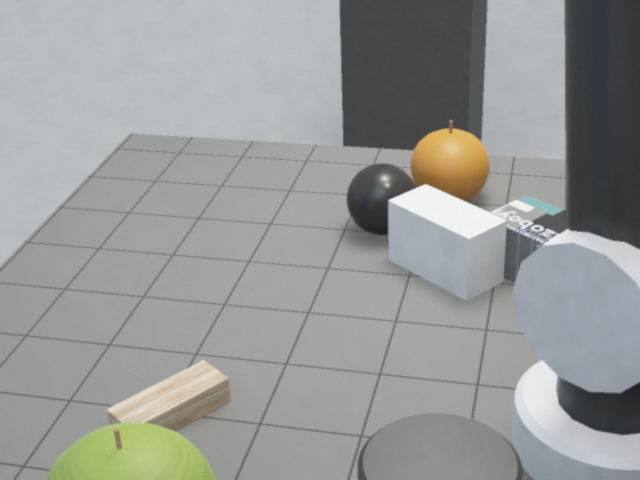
Could a parallel gripper set to 30 millimetres close around the block at 447,241? Reply YES or NO.
NO
What length does the block at 447,241 have (mm)? No need to be exact.
85 millimetres
Estimate how far from the lens the ball is. (Unit: mm) No need to be exact.
734 millimetres
distance from camera to the block at 447,241 (mm)? No need to be exact.
678 millimetres
